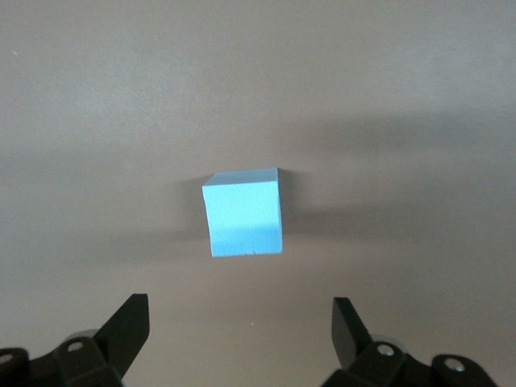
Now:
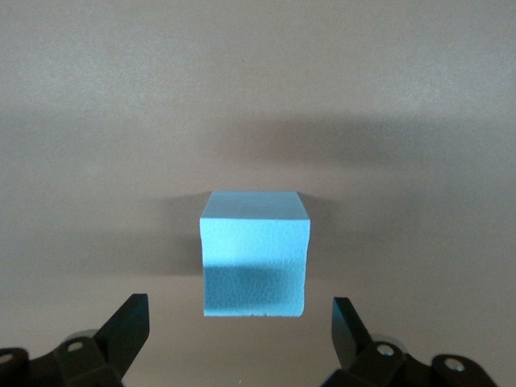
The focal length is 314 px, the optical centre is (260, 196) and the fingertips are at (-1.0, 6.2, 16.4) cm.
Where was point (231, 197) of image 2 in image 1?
[228, 174]
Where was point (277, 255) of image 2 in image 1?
[258, 209]
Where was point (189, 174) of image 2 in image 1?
[196, 162]
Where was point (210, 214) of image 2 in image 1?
[209, 184]
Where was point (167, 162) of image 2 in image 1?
[180, 154]
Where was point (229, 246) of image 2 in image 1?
[224, 204]
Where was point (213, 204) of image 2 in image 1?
[213, 179]
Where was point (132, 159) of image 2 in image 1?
[156, 154]
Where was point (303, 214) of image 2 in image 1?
[273, 178]
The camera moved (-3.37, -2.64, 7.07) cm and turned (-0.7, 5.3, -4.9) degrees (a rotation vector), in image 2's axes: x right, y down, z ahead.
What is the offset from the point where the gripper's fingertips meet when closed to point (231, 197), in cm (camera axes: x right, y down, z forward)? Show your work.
In image 1: (228, 174)
Lens distortion: small
Without the rotation = (228, 174) rotated by (0.7, -5.3, 4.9) degrees = (200, 166)
Disparity in x = 200 − 231 = -31 px
Pixels from centre = 200 − 260 = -60 px
Depth = (focal length × move right − pixels from centre × move ahead) ÷ disparity = (314 × (-3.37) − (-60) × 7.07) ÷ (-31) = (-1058.18 − (-424.2)) ÷ (-31) = -633.98 ÷ (-31) = 20.5 cm
Right of the camera = (x − centre x) × depth ÷ focal length = (231 − 260) × 20.5 ÷ 314 = -1.9 cm
Down from the camera = (y − centre y) × depth ÷ focal length = (197 − 196) × 20.5 ÷ 314 = 0.1 cm
From the fingertips = (right, down, depth) − fingertips = (-1.9, 0.1, 20.5) − (-1.0, 6.2, 16.4) = (-0.9, -6.1, 4.1) cm
Would closing now pinch that exact spot? no
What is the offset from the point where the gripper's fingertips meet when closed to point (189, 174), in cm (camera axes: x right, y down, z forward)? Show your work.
In image 1: (196, 162)
Lens distortion: small
Without the rotation = (196, 162) rotated by (0.7, -5.3, 4.9) degrees = (168, 151)
Disparity in y = 151 − 174 = -23 px
Pixels from centre = 151 − 196 = -45 px
Depth = (focal length × move down − pixels from centre × move ahead) ÷ disparity = (314 × (-2.64) − (-45) × 7.07) ÷ (-23) = (-828.96 − (-318.15)) ÷ (-23) = -510.81 ÷ (-23) = 22.2 cm
Right of the camera = (x − centre x) × depth ÷ focal length = (189 − 260) × 22.2 ÷ 314 = -5.0 cm
Down from the camera = (y − centre y) × depth ÷ focal length = (174 − 196) × 22.2 ÷ 314 = -1.6 cm
From the fingertips = (right, down, depth) − fingertips = (-5.0, -1.6, 22.2) − (-1.0, 6.2, 16.4) = (-4.0, -7.8, 5.8) cm
Would closing now pinch that exact spot? no
